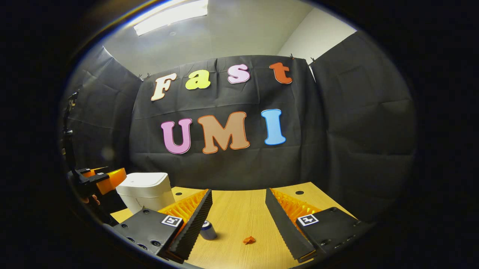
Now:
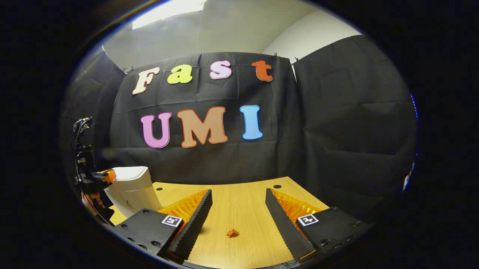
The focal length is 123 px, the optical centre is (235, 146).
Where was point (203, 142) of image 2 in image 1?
[224, 148]
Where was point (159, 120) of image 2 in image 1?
[180, 126]
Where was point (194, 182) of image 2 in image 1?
[216, 188]
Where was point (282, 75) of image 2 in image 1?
[301, 77]
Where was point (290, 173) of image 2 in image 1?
[313, 179]
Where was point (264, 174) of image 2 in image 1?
[287, 180]
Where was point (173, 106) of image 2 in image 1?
[193, 112]
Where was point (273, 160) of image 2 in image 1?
[296, 165]
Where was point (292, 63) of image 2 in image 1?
[309, 64]
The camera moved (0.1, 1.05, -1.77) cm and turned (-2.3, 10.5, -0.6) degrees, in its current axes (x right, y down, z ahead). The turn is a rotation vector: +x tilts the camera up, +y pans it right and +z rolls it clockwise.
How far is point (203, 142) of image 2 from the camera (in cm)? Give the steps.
Same point in image 1: (224, 148)
Lens distortion: small
Corrected for the turn = (224, 148) rotated by (2.3, -10.5, 0.6) degrees = (201, 143)
Disparity in x = 201 − 203 = -2 px, too small to triangulate
Depth by eye ≈ 90.2 cm
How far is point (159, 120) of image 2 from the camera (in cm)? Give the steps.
Same point in image 1: (180, 126)
Lens distortion: too large to triangulate
Depth by eye ≈ 82.0 cm
